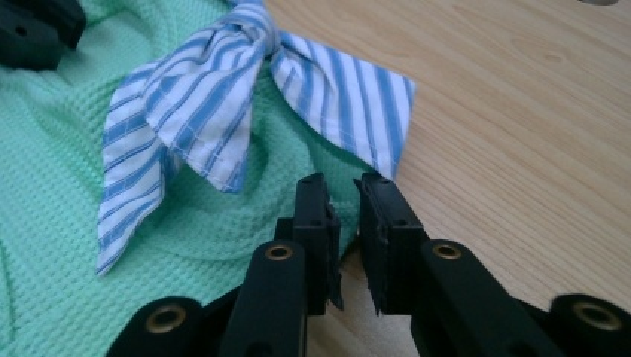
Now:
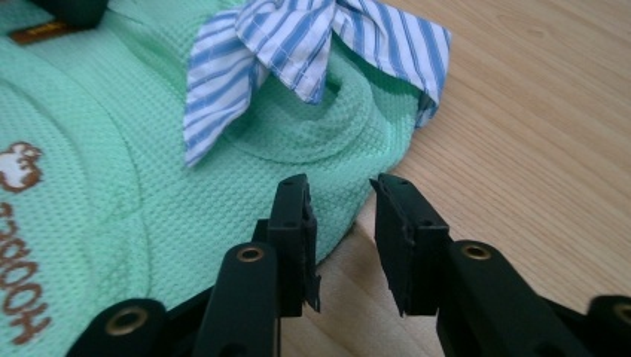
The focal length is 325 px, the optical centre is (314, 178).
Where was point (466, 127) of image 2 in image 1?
[485, 164]
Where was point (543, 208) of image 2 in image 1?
[574, 258]
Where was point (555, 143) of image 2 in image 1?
[581, 181]
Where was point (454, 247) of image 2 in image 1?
on the gripper
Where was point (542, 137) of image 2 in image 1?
[566, 174]
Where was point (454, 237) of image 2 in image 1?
hidden
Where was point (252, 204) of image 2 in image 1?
hidden
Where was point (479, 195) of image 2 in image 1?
[504, 244]
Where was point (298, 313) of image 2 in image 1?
on the gripper
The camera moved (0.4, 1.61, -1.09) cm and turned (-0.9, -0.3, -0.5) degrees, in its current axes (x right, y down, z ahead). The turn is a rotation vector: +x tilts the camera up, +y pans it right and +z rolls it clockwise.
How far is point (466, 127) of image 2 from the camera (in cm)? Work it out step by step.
Same point in image 1: (485, 164)
Lens distortion: small
Without the rotation = (485, 164) rotated by (0.9, 0.3, 0.5) degrees = (487, 160)
Parallax in y = 160 − 127 = 33 px
Pixels from centre = 160 − 178 = -18 px
Depth = (focal length × move down − pixels from centre × move ahead) / parallax = (325 × 1.61 − (-18) × (-1.09)) / 33 = (523.25 − 19.62) / 33 = 503.63 / 33 = 15.3 cm
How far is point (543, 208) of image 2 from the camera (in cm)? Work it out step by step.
Same point in image 1: (574, 258)
Lens distortion: small
Without the rotation = (574, 258) rotated by (0.9, 0.3, 0.5) degrees = (575, 255)
Parallax in y = 255 − 208 = 47 px
Pixels from centre = 255 − 178 = 77 px
Depth = (focal length × move down − pixels from centre × move ahead) / parallax = (325 × 1.61 − 77 × (-1.09)) / 47 = (523.25 − (-83.93)) / 47 = 607.18 / 47 = 12.9 cm
